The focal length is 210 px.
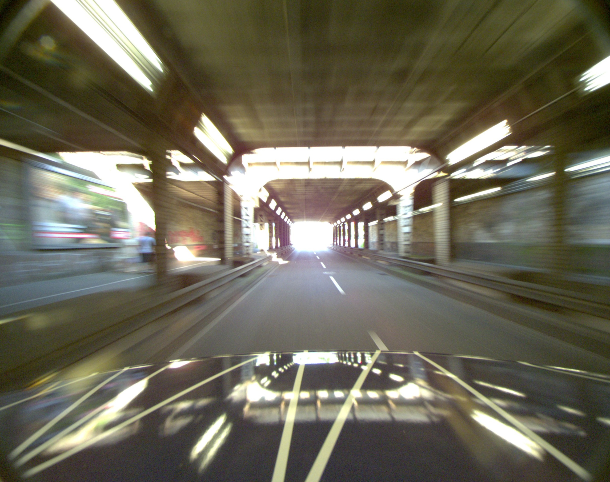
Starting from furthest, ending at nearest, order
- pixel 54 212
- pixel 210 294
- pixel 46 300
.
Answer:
pixel 54 212
pixel 46 300
pixel 210 294

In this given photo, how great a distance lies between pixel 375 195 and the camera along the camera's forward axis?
13.9m

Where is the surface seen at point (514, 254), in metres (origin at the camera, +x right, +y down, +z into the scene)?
(10.89, 0.58, 11.21)

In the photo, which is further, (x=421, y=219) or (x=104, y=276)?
(x=421, y=219)

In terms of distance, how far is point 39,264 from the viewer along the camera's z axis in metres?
7.10

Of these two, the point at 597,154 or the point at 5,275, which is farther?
the point at 597,154

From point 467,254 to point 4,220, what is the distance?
2153 cm

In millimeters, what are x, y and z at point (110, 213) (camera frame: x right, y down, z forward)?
(-8833, -1336, 9672)

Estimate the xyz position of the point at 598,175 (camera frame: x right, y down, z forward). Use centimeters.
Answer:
(1092, -252, 801)

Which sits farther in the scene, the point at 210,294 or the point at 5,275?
the point at 5,275

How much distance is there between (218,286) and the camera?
18.5 ft

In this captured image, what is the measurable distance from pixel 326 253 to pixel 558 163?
20084 mm

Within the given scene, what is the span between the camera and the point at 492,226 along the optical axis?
499 inches

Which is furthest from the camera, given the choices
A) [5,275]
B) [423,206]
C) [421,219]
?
[421,219]

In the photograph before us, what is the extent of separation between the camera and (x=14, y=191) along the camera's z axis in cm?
663

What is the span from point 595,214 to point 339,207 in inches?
610

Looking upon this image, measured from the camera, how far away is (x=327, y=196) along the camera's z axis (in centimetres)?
1561

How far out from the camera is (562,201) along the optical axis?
12.8 ft

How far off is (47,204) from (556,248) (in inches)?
553

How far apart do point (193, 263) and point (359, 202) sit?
43.0ft

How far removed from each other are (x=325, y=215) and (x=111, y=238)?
888 inches

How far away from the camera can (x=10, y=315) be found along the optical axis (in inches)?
176

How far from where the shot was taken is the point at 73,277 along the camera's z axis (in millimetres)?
8108
